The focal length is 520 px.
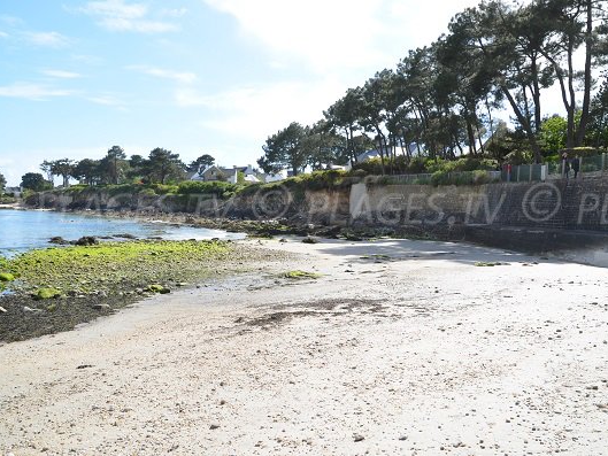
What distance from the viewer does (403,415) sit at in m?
6.10

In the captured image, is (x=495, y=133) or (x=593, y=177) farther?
(x=495, y=133)

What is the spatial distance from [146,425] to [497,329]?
6.55 m

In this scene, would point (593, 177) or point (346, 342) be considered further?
point (593, 177)

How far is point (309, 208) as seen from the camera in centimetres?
6187

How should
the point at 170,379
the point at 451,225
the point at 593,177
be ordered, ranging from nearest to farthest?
the point at 170,379, the point at 593,177, the point at 451,225

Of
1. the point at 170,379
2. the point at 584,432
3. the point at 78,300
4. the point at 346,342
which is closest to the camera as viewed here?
the point at 584,432

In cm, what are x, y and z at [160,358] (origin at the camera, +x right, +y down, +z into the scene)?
(-246, 224, 888)

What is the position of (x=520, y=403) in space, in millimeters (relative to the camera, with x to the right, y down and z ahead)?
(2608, 2122, 6255)

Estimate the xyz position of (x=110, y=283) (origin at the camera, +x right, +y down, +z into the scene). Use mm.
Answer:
(-6608, 1888, 17758)

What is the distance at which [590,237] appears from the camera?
20.2 m

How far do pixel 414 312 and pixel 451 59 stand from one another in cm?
2916

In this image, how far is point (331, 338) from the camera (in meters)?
9.64

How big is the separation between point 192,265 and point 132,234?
22.9 meters

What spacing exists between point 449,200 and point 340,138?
1610 inches

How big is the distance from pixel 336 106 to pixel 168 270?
47.3 m

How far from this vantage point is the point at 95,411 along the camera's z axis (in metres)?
6.66

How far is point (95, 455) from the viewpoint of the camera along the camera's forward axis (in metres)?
5.49

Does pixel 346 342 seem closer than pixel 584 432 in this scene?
No

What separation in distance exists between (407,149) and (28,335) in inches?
2081

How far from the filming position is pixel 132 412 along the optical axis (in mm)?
6550

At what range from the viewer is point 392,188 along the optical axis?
48.6 metres

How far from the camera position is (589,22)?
98.3ft
